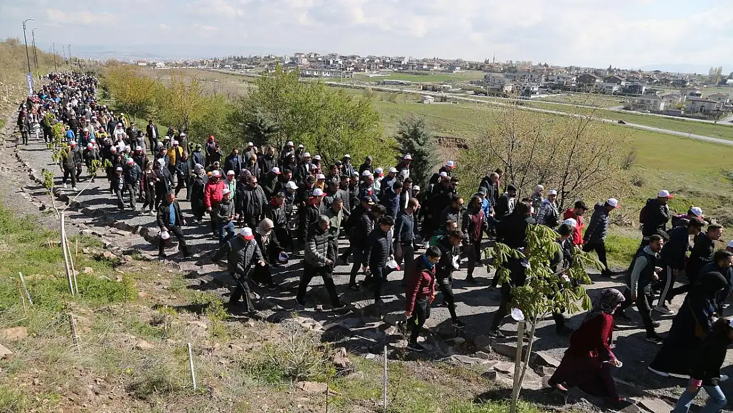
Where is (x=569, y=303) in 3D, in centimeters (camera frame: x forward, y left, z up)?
(499, -221, -106)

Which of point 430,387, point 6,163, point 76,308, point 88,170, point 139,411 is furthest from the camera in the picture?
point 6,163

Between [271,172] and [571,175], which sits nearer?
[271,172]

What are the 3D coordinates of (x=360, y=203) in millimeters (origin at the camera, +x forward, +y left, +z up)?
(11125, 152, 64)

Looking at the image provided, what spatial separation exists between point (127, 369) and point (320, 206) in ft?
16.2

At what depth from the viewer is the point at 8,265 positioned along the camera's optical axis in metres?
10.2

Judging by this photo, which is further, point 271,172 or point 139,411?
point 271,172

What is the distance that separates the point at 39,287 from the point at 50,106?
28689 mm

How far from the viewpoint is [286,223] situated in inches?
456

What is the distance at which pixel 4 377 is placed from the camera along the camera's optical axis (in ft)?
19.3

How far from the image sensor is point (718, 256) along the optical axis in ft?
24.7

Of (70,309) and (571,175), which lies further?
(571,175)

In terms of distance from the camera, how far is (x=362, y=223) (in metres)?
9.95

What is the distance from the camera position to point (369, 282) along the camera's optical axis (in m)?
10.4

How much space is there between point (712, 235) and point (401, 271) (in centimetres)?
642

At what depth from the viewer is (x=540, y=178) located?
25188mm

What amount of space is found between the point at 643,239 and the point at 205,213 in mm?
11220

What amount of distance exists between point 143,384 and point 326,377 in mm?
2601

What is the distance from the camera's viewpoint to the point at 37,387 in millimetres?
5922

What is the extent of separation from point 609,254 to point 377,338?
26.0ft

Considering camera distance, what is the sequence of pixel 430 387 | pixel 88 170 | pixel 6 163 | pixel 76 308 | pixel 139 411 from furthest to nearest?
pixel 6 163
pixel 88 170
pixel 76 308
pixel 430 387
pixel 139 411

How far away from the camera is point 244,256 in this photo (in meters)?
8.77

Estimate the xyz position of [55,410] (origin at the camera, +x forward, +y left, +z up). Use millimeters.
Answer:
(5586, 3784, -2477)
